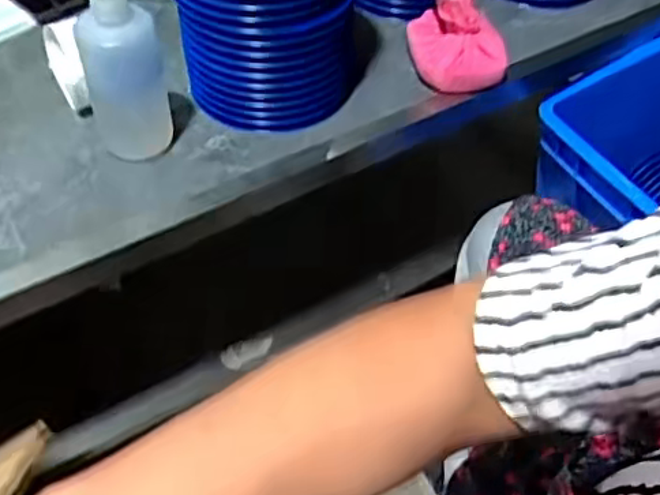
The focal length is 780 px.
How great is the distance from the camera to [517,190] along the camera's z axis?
104.8 cm

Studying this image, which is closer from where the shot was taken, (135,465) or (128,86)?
(135,465)

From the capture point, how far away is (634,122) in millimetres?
1001

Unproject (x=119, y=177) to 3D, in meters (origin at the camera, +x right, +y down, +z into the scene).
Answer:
(-0.200, -0.066, 0.744)

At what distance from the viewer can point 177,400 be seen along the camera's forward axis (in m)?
0.956

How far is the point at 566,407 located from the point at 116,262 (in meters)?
0.476

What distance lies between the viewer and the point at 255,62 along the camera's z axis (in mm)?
784

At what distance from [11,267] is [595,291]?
0.525 meters

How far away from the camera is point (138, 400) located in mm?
943

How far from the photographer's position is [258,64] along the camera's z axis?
790 millimetres

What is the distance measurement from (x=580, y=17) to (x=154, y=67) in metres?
0.520

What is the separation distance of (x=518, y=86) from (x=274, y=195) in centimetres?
31.6

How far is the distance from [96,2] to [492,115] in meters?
0.437

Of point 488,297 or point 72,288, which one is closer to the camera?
point 488,297

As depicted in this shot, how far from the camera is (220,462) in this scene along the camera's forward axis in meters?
0.297

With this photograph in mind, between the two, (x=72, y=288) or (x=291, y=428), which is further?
(x=72, y=288)

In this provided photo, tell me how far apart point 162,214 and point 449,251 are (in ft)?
1.583

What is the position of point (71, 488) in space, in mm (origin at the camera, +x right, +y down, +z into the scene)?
(-95, 89, 286)

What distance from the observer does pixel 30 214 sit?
70.9 centimetres

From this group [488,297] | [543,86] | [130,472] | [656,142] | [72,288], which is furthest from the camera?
[656,142]

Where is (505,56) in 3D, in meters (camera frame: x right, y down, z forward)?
(0.187, -0.203, 0.829)

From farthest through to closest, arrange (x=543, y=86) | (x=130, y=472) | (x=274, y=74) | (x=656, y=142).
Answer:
(x=656, y=142), (x=543, y=86), (x=274, y=74), (x=130, y=472)

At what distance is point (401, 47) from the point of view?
34.19 inches
